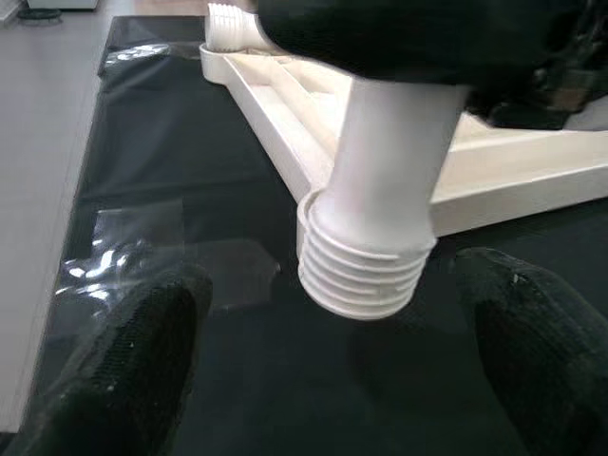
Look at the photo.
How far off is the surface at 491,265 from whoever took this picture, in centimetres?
~8.5 cm
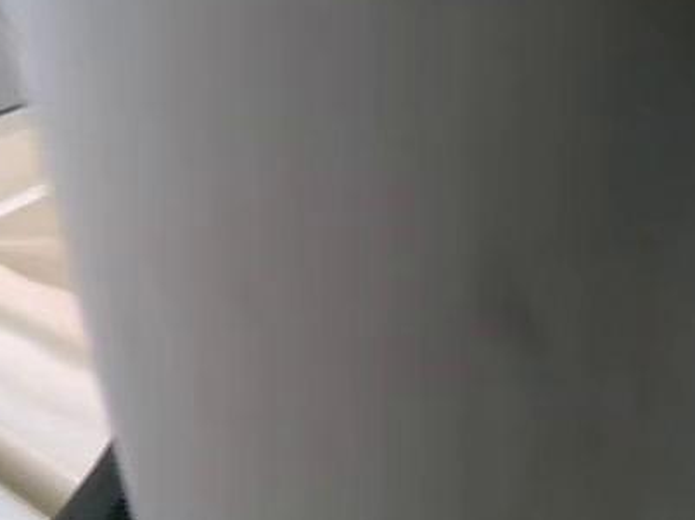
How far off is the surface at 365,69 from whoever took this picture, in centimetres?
~4.1 cm
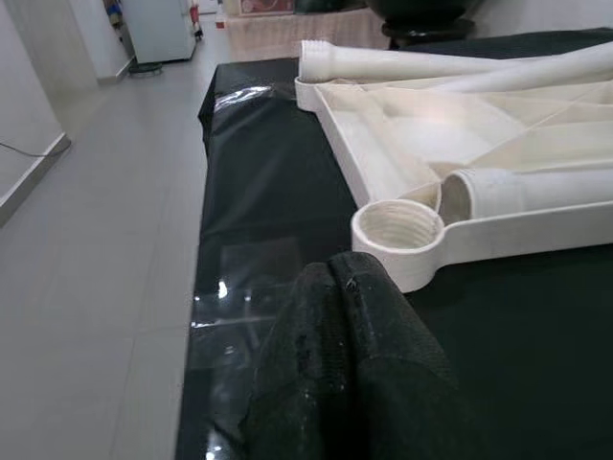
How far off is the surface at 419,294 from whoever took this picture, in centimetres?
~24.8 cm
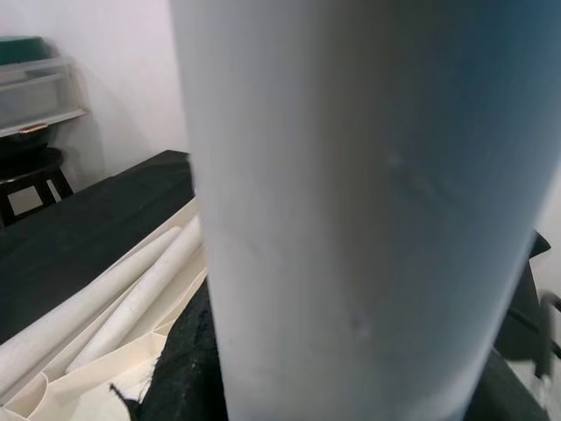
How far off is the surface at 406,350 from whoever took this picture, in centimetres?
~6.2 cm
